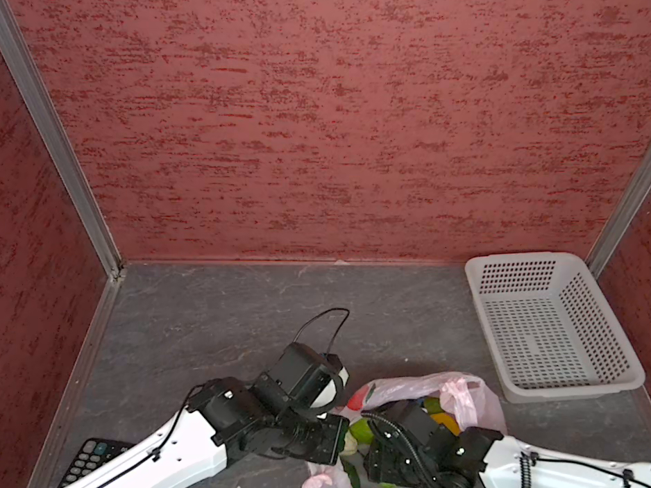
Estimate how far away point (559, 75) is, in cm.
91.3
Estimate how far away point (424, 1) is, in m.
0.81
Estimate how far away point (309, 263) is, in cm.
126.6
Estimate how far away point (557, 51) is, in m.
0.88
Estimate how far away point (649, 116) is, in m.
0.98
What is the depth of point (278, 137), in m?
1.00
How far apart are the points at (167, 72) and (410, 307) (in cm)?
68.6
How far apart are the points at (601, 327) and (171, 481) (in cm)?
90.3
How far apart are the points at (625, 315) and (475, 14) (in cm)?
73.8
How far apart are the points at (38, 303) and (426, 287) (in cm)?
82.6
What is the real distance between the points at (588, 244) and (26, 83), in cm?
124.9
